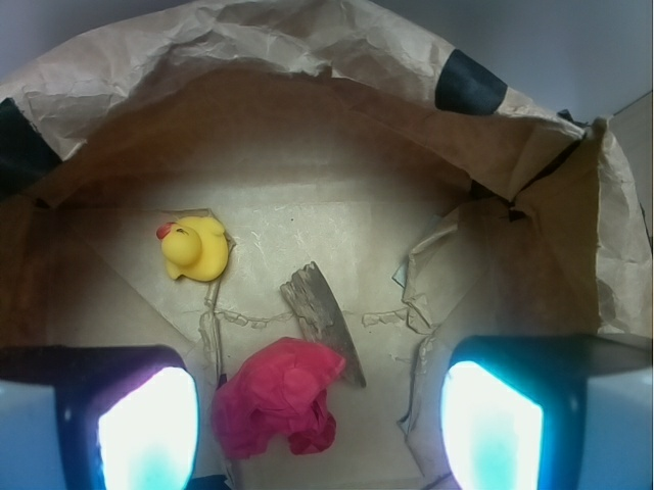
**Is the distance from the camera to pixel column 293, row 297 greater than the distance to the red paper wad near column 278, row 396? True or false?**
True.

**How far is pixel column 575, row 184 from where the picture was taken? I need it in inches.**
Maybe 3.6in.

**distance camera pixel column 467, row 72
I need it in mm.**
About 88mm from the camera.

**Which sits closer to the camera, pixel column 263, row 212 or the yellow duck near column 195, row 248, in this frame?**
The yellow duck near column 195, row 248, it seems.

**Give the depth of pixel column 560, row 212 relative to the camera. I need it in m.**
Close to 0.107m.

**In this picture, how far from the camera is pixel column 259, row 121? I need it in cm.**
16.7cm.

